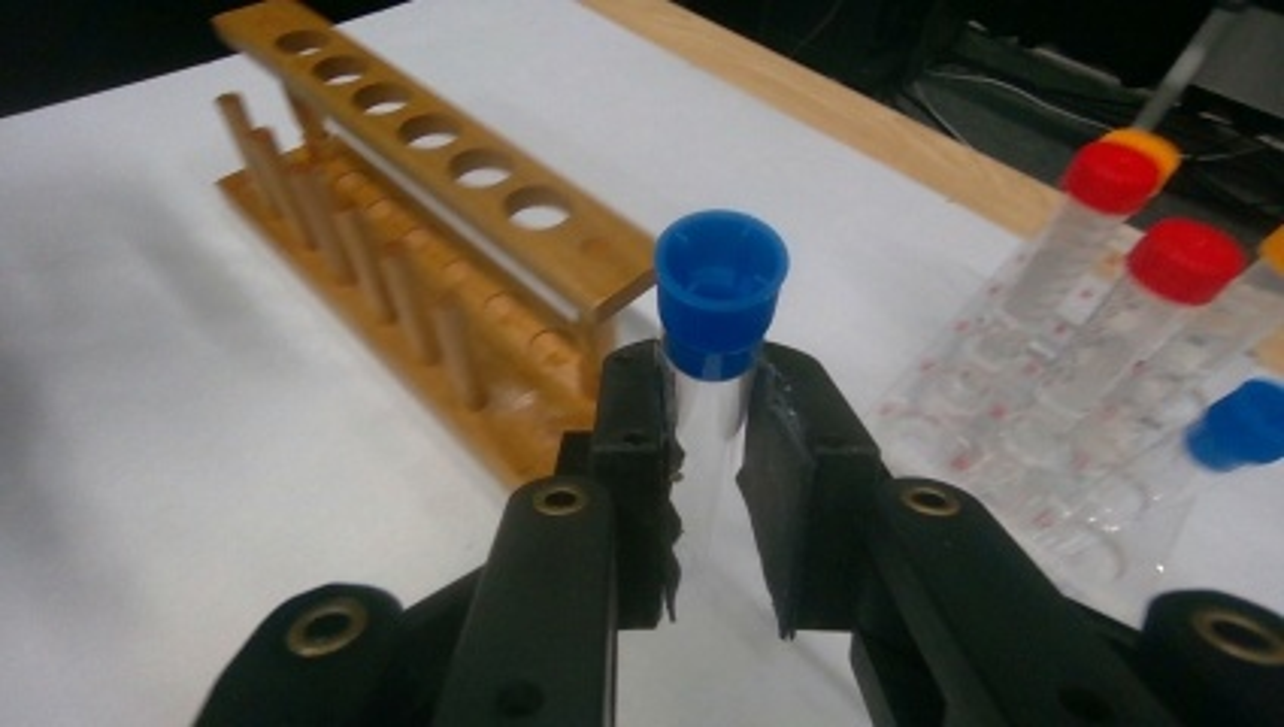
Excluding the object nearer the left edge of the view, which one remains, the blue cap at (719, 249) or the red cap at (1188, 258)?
The red cap
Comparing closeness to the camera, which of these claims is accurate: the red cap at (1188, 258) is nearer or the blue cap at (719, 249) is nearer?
The blue cap is nearer
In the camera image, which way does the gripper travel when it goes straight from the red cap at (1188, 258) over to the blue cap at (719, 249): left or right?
Left
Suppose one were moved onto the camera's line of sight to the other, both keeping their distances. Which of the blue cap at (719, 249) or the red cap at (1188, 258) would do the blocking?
The blue cap
